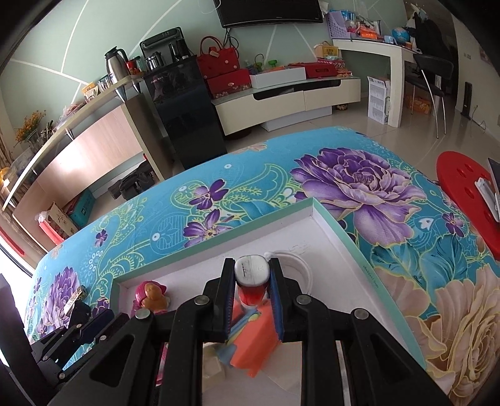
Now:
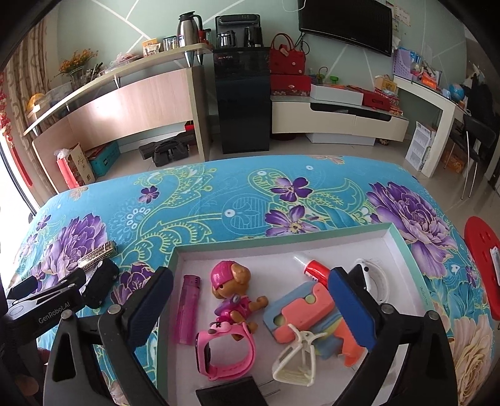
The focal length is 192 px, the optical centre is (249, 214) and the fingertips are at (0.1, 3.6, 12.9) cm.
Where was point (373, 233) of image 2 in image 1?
[296, 215]
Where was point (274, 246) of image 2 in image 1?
[189, 258]
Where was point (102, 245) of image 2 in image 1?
[76, 291]
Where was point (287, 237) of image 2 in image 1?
[196, 246]
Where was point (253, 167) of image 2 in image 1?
[176, 185]
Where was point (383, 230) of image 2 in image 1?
[307, 207]
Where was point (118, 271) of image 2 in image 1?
[89, 309]
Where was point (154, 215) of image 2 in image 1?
[105, 255]
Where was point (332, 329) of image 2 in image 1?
[235, 336]
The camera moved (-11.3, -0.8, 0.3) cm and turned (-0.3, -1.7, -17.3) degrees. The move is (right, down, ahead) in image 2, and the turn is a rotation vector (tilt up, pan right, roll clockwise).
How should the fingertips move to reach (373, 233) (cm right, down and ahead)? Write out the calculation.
Same point in image 1: (296, 215)
Lens distortion: too large to triangulate
Estimated depth ~ 22.3 cm
Right of the camera ~ 17.1 cm
Down from the camera ~ 2.6 cm
Offset = (right, down, depth) - fingertips = (17.1, 2.6, 22.3) - (0.1, 3.6, 12.9) = (17.0, -1.0, 9.4) cm
Is that point where the fingertips would close? no
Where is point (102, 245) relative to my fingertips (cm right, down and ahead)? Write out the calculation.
Same point in image 1: (76, 291)
Lens distortion: too large to triangulate
Estimated depth ~ 22.5 cm
Right of the camera ~ -22.1 cm
Down from the camera ~ 4.6 cm
Offset = (right, down, depth) - fingertips = (-22.1, 4.6, 22.5) - (0.1, 3.6, 12.9) = (-22.2, 1.0, 9.6) cm
Is that point where the fingertips would close? no
